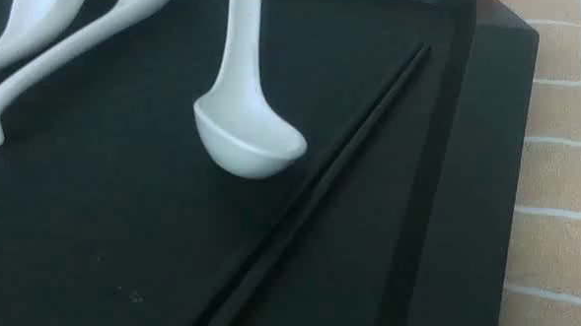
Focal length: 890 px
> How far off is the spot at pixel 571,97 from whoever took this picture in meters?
about 0.341m
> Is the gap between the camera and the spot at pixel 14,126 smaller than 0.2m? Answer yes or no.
no
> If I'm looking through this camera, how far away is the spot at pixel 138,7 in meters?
about 0.377m
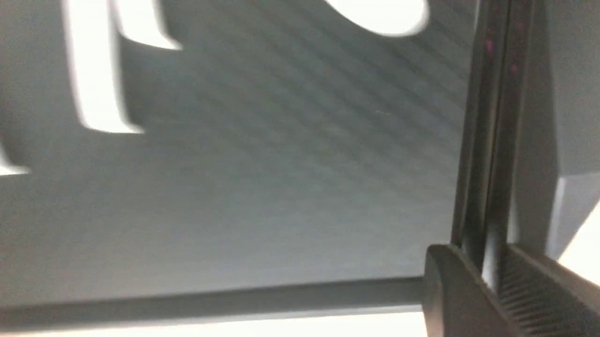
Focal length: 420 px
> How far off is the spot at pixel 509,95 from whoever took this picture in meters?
about 0.101m
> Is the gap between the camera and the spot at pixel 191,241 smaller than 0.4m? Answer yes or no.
yes
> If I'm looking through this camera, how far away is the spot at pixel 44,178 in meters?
about 0.261m
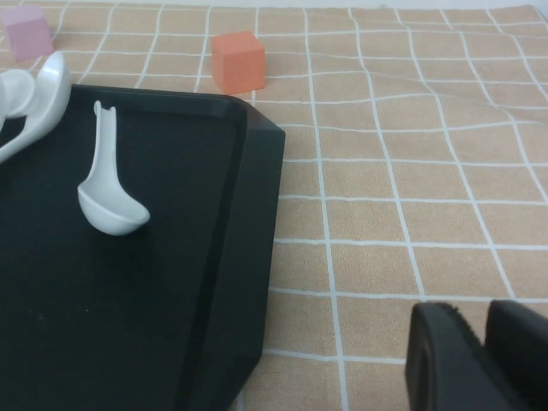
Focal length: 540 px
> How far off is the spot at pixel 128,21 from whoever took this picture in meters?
about 0.493m
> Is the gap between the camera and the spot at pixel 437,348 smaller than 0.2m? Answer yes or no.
yes
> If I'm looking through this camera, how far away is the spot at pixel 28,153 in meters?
about 0.350m
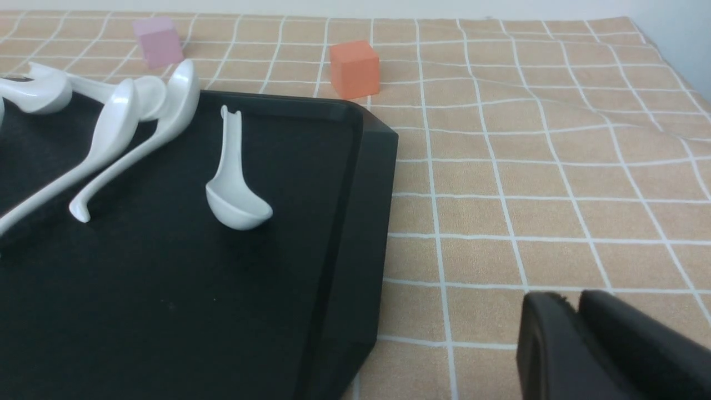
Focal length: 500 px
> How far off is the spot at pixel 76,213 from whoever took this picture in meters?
about 0.309m
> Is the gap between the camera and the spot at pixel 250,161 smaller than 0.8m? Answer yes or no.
yes
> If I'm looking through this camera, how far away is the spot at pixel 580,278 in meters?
about 0.280m
